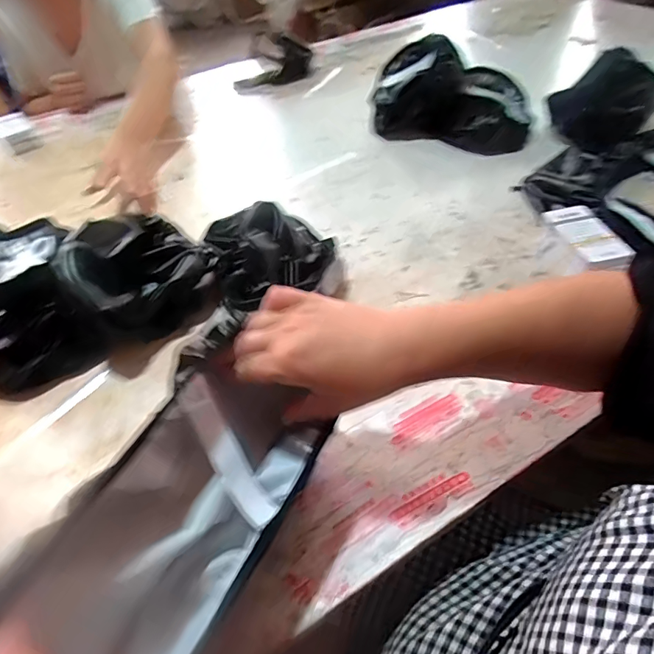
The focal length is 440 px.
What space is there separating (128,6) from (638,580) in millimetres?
1204

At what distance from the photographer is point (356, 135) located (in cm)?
89.0

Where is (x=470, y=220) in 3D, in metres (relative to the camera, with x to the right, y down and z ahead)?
(0.214, -0.159, 0.659)

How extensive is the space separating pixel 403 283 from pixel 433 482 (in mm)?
268

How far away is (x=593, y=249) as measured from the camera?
529 millimetres

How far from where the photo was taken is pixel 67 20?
38.75 inches

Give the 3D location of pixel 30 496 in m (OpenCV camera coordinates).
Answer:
(-0.281, 0.160, 0.419)

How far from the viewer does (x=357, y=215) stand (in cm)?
67.6

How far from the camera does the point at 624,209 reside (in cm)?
61.7

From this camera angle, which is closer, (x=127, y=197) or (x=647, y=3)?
(x=127, y=197)

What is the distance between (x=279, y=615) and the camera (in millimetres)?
333

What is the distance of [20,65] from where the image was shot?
1085mm

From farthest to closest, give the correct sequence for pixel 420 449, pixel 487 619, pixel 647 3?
1. pixel 647 3
2. pixel 420 449
3. pixel 487 619

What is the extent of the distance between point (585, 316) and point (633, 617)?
0.656 feet

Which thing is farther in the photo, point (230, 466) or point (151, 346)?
point (151, 346)

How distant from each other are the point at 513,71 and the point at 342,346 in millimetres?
1517

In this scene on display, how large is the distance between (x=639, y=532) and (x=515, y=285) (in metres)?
0.365

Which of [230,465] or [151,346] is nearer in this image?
[230,465]

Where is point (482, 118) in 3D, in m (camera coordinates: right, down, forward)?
(0.273, -0.368, 0.779)

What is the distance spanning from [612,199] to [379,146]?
0.414m

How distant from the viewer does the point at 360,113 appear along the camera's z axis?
2.861 ft

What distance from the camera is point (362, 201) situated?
27.81 inches

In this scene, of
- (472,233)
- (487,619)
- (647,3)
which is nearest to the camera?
(487,619)
